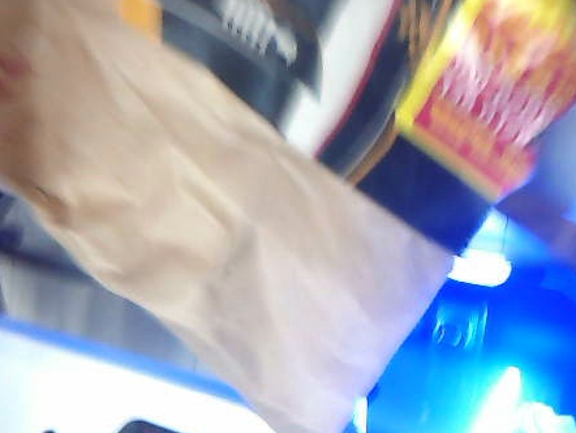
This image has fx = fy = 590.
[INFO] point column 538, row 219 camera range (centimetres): 24
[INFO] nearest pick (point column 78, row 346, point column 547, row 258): point column 547, row 258
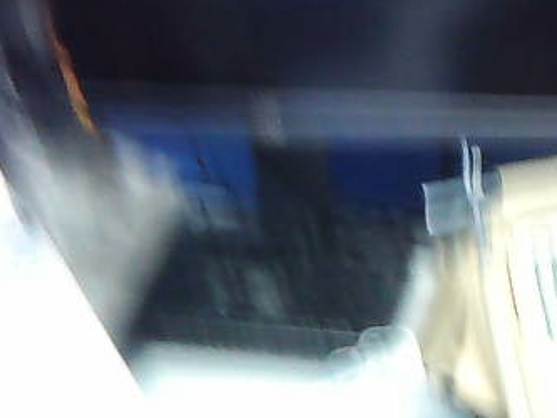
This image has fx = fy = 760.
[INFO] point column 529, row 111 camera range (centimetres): 52
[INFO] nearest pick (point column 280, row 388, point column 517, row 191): point column 517, row 191
